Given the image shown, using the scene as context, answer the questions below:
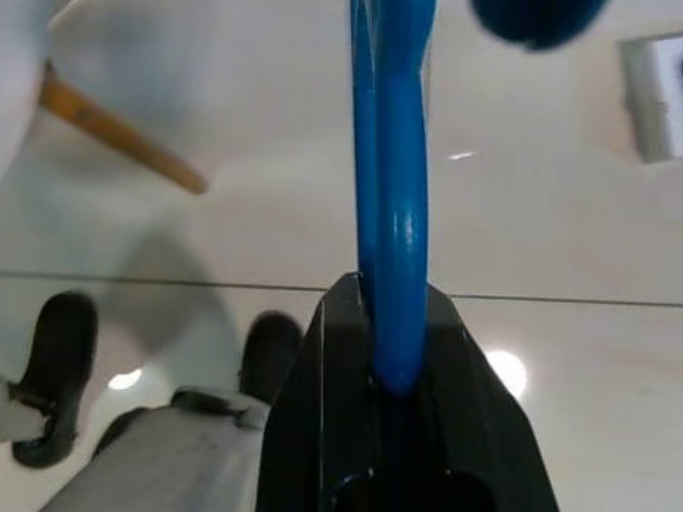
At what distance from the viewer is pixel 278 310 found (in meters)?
0.655

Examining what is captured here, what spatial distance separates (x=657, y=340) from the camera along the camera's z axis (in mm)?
643

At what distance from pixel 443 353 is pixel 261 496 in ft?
0.091

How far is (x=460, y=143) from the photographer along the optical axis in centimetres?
62.9

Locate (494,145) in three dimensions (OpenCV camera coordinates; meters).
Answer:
(0.164, -0.119, 0.630)

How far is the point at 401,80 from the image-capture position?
0.213 feet

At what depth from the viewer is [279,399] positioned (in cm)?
7.4

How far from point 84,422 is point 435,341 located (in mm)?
685

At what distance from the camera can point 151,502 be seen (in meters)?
0.205

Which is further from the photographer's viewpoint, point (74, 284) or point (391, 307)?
point (74, 284)

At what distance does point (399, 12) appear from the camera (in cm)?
6.3

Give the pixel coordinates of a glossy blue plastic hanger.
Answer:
[385,146]

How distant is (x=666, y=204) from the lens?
2.077ft

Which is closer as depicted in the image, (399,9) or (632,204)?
(399,9)

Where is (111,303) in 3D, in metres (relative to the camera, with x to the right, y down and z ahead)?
(-0.259, 0.052, 0.659)

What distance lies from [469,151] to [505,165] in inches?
1.63

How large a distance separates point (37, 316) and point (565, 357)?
0.586 meters
